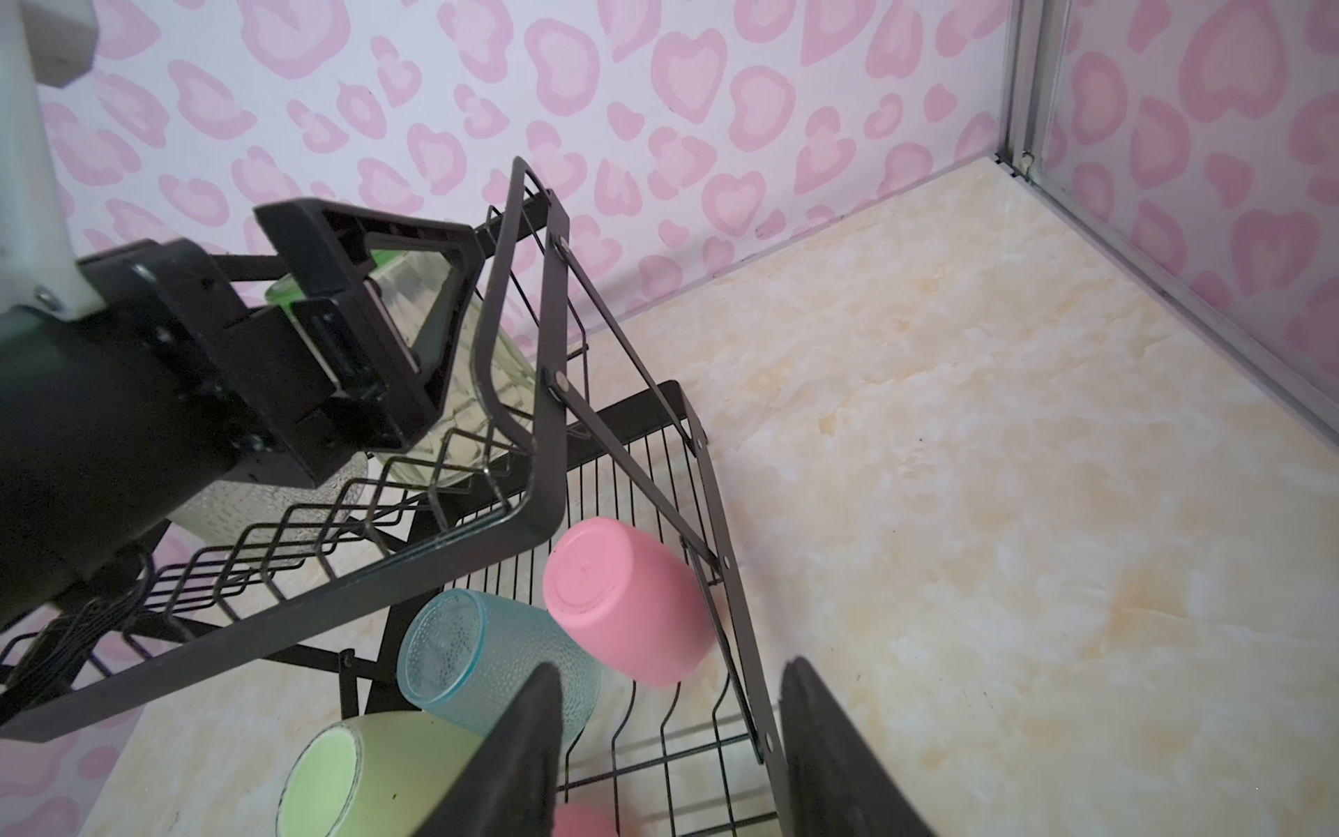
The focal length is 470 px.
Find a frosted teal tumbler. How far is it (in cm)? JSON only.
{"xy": [470, 652], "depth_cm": 24.9}
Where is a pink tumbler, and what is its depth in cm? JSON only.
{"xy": [622, 602], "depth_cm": 24.3}
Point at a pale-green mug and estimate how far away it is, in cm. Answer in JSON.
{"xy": [346, 783], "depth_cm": 24.8}
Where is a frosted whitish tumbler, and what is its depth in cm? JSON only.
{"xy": [217, 508], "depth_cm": 21.6}
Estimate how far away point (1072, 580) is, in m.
0.27
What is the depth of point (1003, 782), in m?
0.24
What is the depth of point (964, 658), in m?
0.27
